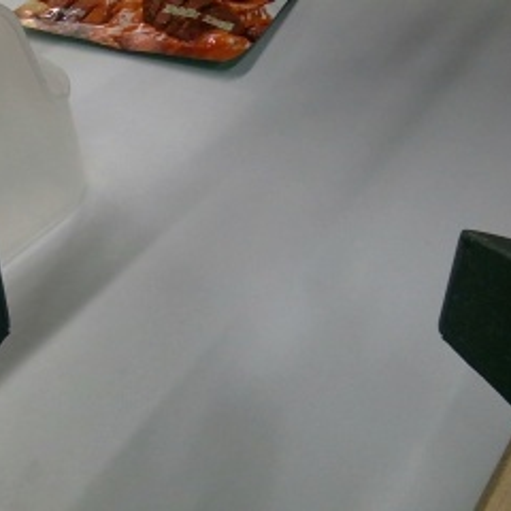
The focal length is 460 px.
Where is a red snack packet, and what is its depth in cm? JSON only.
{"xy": [192, 28], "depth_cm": 25.5}
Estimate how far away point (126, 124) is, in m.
0.228
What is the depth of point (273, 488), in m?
0.127
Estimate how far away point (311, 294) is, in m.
0.162
